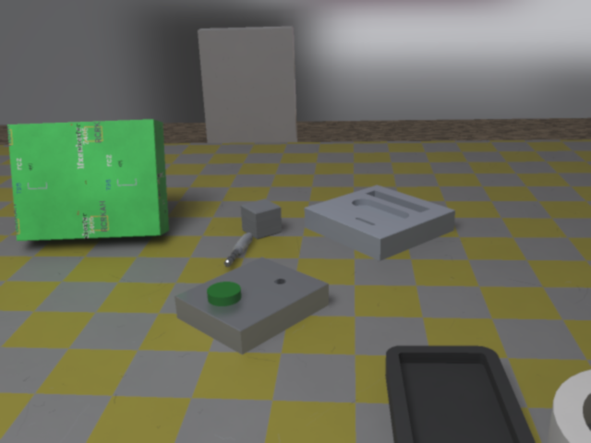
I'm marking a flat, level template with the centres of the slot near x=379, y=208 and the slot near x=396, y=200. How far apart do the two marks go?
2.9 centimeters

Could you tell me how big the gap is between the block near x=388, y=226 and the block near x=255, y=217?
2.7 centimeters

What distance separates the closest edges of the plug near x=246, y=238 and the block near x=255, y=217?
0.4 centimeters

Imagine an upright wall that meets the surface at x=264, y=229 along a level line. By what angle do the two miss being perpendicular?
90 degrees

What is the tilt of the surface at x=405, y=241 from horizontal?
90 degrees

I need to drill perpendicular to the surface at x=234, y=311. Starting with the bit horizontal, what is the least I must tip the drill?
90 degrees

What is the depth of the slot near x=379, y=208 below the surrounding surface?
0.7 centimeters

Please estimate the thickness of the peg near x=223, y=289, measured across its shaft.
2.6 centimeters

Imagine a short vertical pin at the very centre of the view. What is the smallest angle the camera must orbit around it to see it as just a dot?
68 degrees

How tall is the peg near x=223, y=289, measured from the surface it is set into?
0.7 centimeters

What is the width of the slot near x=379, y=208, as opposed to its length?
2.4 centimeters

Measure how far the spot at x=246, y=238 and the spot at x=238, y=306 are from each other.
14.9 centimeters

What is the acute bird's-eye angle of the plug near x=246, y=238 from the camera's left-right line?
76 degrees

